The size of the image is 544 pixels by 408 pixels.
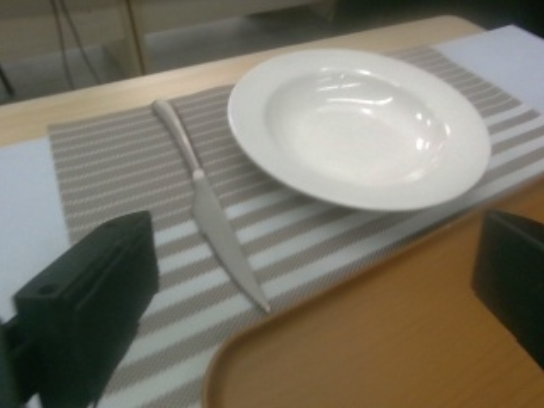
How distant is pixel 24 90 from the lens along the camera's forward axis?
1.434 m

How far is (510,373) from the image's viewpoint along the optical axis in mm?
199

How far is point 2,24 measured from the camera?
1.069 metres

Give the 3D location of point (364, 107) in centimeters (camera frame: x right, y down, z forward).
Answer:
(8.8, -9.1, 34.9)

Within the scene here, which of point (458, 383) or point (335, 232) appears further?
point (335, 232)

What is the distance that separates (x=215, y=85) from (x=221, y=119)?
9.2cm

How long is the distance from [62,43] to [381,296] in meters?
1.333

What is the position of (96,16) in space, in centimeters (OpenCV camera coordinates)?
(-55.4, -59.2, 116.5)

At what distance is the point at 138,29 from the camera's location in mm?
1260

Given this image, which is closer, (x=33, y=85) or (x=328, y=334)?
(x=328, y=334)

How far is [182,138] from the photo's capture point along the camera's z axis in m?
0.314

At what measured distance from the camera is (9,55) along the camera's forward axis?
1.135m

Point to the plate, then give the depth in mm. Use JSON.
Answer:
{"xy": [356, 128], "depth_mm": 330}

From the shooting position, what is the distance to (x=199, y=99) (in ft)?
1.176

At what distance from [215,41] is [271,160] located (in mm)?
1688

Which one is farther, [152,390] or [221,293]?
[221,293]

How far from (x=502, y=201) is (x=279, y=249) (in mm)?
172

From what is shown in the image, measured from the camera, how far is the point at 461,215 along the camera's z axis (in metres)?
0.277
